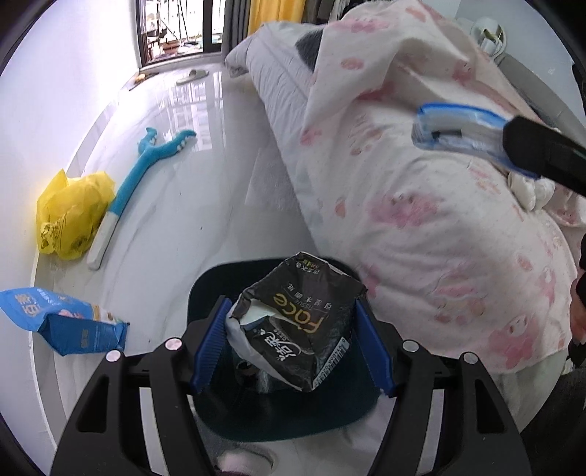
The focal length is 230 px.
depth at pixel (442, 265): 16.9 centimeters
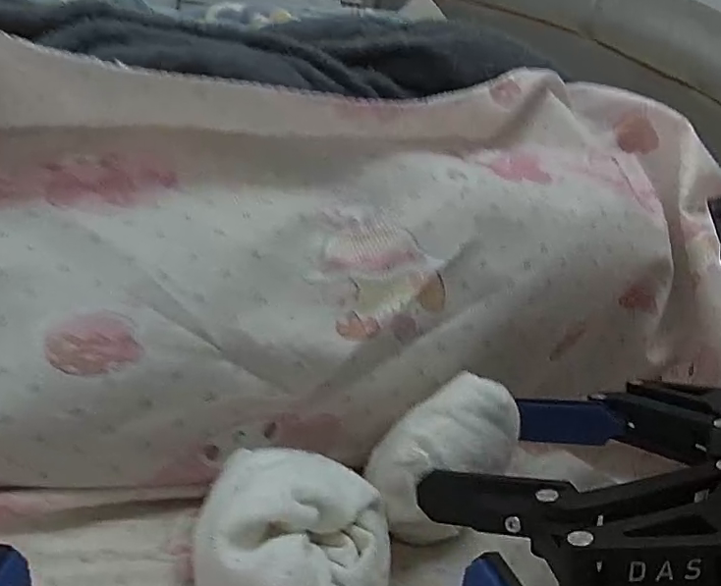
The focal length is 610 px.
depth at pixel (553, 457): 29.0 centimeters
